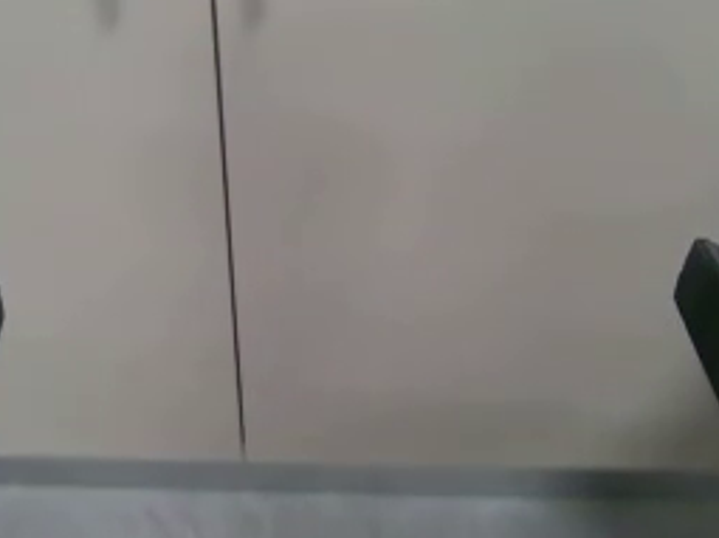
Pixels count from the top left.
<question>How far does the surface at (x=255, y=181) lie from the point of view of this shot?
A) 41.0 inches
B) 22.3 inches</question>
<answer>B</answer>
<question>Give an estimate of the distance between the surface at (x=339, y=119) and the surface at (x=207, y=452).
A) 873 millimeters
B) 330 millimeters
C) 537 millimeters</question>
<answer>B</answer>
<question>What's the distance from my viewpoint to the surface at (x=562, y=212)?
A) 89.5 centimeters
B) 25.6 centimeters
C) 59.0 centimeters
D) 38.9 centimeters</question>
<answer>C</answer>
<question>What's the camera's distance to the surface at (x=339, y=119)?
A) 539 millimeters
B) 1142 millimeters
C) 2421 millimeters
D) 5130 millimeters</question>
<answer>A</answer>
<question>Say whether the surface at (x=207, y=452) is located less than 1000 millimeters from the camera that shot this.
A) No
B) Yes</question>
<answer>B</answer>
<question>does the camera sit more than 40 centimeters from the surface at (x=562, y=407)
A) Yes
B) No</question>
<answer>A</answer>
